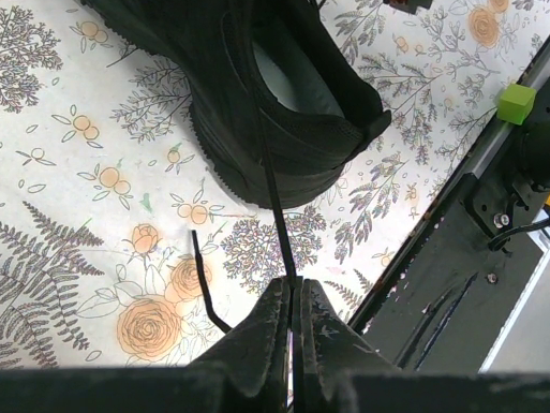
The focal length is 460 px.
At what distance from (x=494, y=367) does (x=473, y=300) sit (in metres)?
0.067

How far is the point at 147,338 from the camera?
29.6cm

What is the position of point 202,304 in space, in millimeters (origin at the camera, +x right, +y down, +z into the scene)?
(-49, 66, 311)

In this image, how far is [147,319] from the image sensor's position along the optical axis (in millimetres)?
297

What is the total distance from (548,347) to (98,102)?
45.3 centimetres

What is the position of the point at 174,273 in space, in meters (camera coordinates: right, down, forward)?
(-0.066, 0.044, 0.307)

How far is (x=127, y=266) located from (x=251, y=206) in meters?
0.093

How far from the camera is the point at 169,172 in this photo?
31.4 centimetres

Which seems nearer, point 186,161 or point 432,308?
point 186,161

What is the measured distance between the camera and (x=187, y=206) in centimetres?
31.5

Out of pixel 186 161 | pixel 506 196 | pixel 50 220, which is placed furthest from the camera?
pixel 506 196

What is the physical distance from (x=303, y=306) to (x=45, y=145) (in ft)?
0.776

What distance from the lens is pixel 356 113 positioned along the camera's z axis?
266mm

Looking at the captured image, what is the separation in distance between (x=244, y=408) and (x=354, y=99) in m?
0.241

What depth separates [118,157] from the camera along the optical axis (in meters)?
0.302

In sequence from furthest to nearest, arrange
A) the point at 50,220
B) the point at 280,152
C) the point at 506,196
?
the point at 506,196
the point at 50,220
the point at 280,152

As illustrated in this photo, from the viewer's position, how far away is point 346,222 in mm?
361

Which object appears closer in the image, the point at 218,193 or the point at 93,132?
the point at 93,132

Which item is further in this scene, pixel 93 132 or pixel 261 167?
pixel 93 132

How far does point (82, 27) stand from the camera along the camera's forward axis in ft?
0.994

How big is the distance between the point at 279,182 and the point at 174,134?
86 mm

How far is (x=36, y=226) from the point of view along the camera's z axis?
0.280 m

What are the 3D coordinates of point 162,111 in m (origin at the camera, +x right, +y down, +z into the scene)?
(-0.075, -0.063, 0.316)
